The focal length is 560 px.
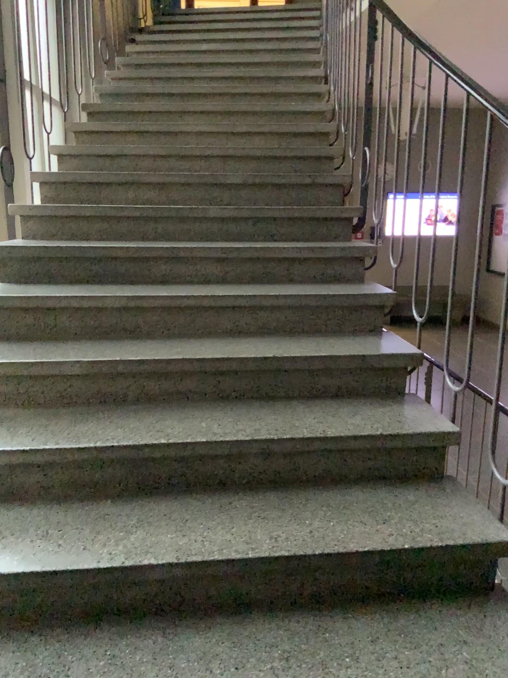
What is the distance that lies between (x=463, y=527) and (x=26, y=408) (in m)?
1.32

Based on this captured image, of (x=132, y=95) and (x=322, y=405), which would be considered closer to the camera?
(x=322, y=405)

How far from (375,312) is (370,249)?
1.23 feet

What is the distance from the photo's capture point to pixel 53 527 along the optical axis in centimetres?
139

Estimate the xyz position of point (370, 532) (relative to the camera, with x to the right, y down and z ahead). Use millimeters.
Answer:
(287, 490, 1371)

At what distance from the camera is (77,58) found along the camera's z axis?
3.54 meters

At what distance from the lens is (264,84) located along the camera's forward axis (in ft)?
13.0

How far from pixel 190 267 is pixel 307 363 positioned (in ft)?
2.58

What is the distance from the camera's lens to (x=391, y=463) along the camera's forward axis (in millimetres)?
1638

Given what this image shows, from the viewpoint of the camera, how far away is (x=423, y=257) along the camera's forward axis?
6.55ft

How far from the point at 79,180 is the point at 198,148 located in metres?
0.73

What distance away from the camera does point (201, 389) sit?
1.86 metres

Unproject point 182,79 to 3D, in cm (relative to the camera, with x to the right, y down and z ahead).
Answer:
(-52, -186, 415)

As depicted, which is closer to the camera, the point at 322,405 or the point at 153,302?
the point at 322,405

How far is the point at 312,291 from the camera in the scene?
2186 mm

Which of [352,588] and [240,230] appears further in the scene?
[240,230]

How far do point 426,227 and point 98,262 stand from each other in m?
1.33

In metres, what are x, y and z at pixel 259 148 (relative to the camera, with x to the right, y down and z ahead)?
(0.04, -1.04, 3.18)

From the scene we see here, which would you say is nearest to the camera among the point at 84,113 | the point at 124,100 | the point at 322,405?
the point at 322,405

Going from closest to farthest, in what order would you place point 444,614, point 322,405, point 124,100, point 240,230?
point 444,614 → point 322,405 → point 240,230 → point 124,100

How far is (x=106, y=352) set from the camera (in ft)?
6.09

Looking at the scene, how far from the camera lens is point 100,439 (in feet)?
5.09

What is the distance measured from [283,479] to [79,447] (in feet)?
1.89
